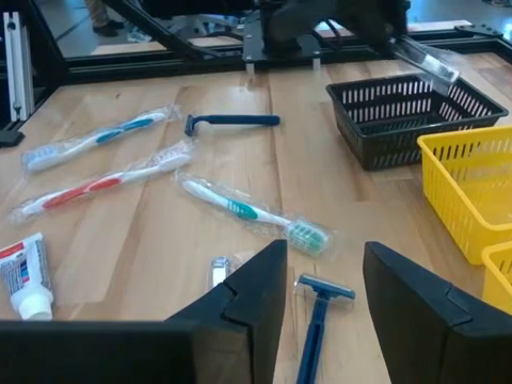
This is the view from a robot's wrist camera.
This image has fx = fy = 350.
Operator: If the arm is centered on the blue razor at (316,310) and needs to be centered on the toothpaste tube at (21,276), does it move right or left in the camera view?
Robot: left
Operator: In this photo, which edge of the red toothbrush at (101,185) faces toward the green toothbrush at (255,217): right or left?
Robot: right
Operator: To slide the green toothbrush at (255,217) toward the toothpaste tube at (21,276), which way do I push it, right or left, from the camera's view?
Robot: left
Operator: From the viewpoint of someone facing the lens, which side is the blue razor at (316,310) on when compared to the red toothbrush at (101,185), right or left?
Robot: left
